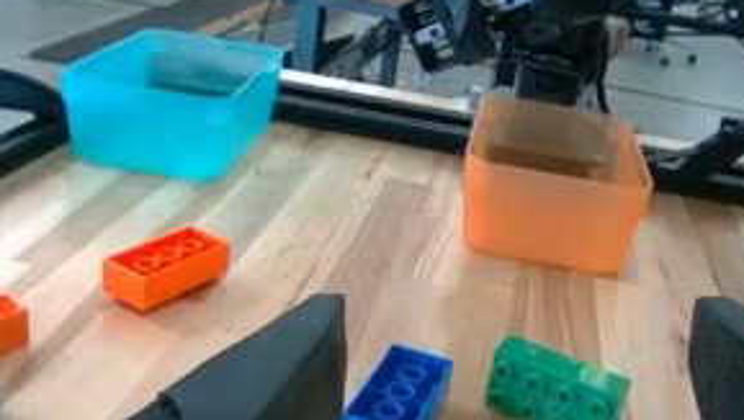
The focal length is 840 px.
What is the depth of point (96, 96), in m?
0.590
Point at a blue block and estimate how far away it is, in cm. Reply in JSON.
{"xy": [397, 405], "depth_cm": 36.3}
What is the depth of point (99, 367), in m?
0.388
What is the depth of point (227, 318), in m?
0.445
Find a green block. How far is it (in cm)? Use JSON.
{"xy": [559, 390], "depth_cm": 38.9}
